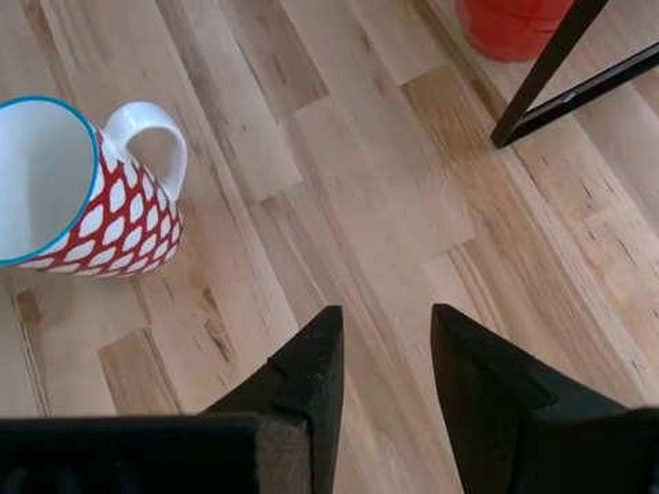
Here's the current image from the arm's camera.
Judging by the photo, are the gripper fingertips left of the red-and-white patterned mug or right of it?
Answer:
right
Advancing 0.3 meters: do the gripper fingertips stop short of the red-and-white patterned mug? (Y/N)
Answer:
N
